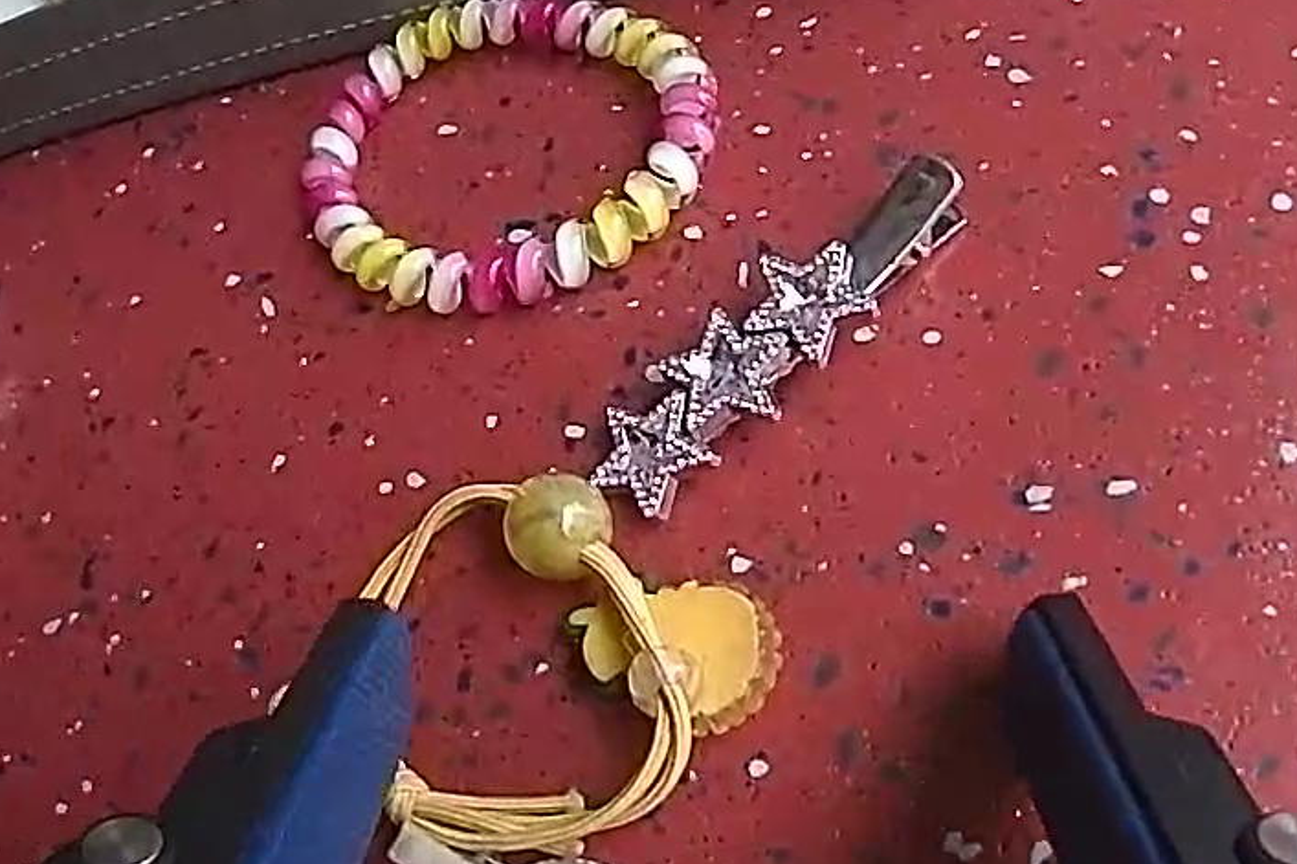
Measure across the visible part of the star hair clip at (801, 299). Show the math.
Physical size ≈ 6.1 cm
Endpoints: (616, 491), (939, 158)
Size in pixels = √((939 - 616)² + (491 - 158)²) = 464 px
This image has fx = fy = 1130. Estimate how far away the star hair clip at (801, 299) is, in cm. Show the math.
Depth = focal length × physical size / size in pixels = 1130 × 6.1 / 464 = 14.9 cm
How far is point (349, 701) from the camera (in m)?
0.097
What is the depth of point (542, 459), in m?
0.152
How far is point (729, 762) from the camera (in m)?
0.125
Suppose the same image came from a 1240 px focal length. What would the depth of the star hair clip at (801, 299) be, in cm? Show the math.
Depth = focal length × physical size / size in pixels = 1240 × 6.1 / 464 = 16.3 cm
